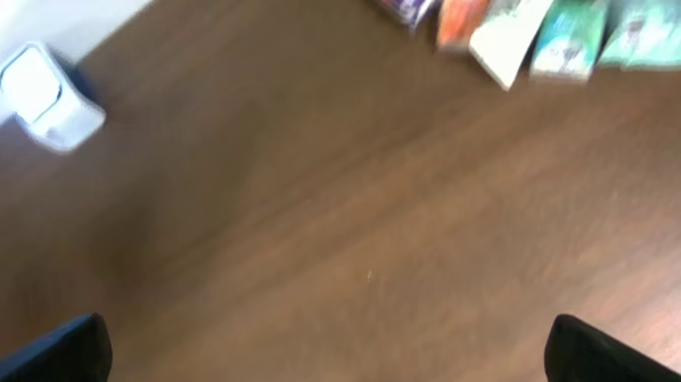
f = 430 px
To land the fingertips on the green packet near (574, 24), translate the gripper 24.1 cm to the right, 3.8 cm up and 36.7 cm forward.
